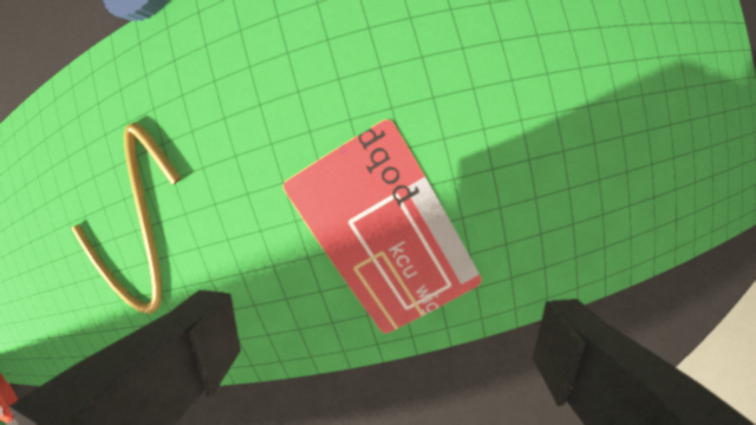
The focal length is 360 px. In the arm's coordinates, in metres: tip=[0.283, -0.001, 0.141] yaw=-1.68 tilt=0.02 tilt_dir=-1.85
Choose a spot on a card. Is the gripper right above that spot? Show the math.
Card: pixel (383, 228)
Going straight down, the gripper lands at: (386, 264)
Offset right in the image: about -0.002 m
Offset up in the image: about 0.017 m
Image right, in the arm's axes = (cos(yaw), sin(yaw)) = (cos(-1.68), sin(-1.68)) = (-0.109, -0.994)
Image up, in the arm's axes = (-sin(yaw), cos(yaw)) = (0.994, -0.109)
Move = offset right * image right + offset up * image up = -0.002 * (-0.109, -0.994) + 0.017 * (0.994, -0.109) = (0.017, 0.000) m
New position = tip + move = (0.283, -0.001) + (0.017, 0.000) = (0.300, -0.001) m
Length of the move = sqrt(0.017^2 + 0.000^2) = 0.017 m
Lined up (within 0.02 m)? 0.017 < 0.02, so yes
